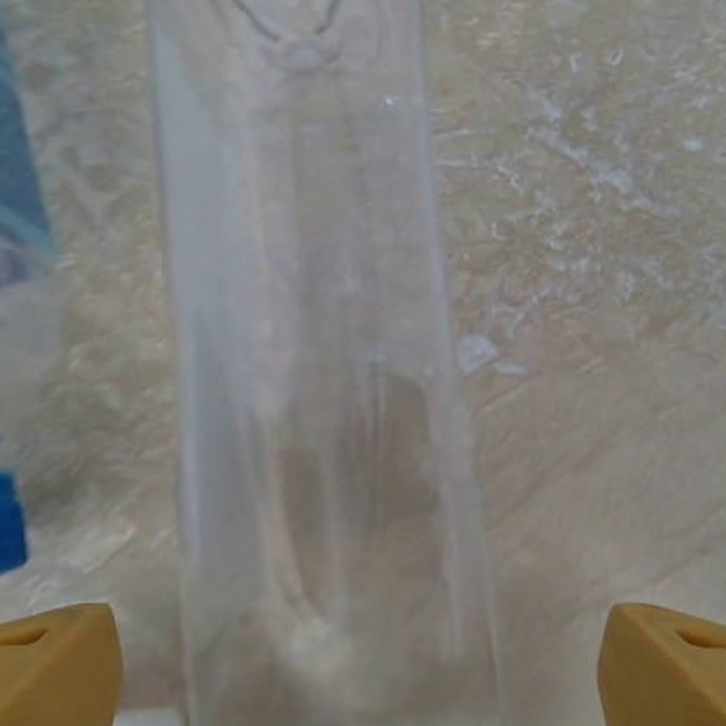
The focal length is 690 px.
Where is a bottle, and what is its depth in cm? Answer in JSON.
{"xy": [345, 675], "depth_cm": 14.5}
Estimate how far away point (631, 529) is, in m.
0.14
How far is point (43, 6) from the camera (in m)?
0.17
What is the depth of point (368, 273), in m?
0.15
